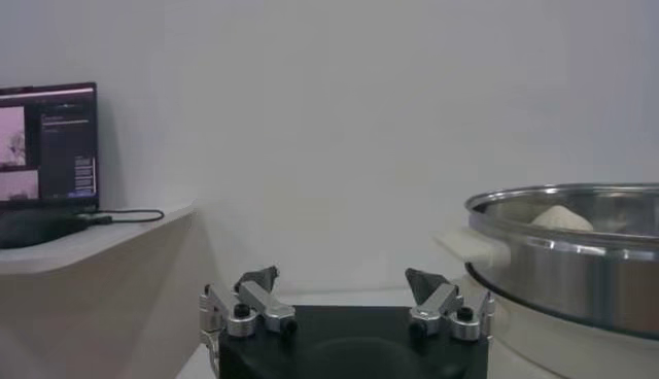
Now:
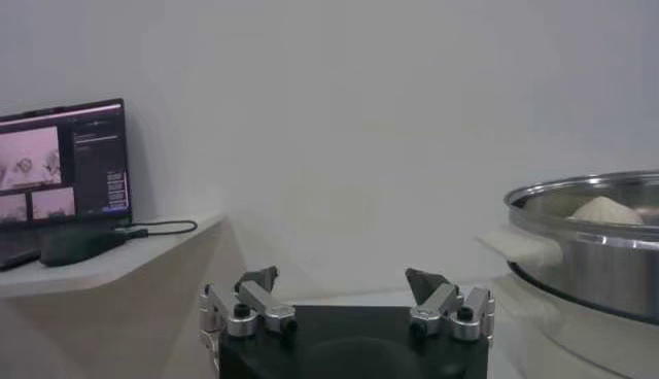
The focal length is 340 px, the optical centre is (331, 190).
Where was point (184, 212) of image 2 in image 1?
[153, 201]
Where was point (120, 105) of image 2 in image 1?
[93, 89]
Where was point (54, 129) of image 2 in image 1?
[20, 109]
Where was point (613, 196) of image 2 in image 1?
[568, 205]
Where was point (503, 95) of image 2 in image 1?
[476, 103]
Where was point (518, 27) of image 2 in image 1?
[494, 38]
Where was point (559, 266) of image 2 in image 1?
[507, 268]
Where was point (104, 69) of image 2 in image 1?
[77, 50]
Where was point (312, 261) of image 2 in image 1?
[282, 257]
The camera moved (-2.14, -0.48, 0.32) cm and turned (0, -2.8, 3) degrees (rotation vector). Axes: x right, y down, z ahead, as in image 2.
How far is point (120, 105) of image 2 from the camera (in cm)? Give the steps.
Same point in image 1: (93, 89)
Lens distortion: small
With the camera's turn undone = (93, 89) rotated by (0, 2.8, -3) degrees = (112, 104)
Disparity in x = 112 - 120 = -8 px, too small to triangulate
Estimated depth ≈ 69.3 cm
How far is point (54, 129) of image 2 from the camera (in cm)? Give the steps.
Same point in image 1: (20, 109)
Lens distortion: small
With the camera's turn undone = (20, 109) rotated by (0, 2.8, -3) degrees = (46, 128)
Disparity in x = 46 - 54 = -8 px, too small to triangulate
Estimated depth ≈ 71.3 cm
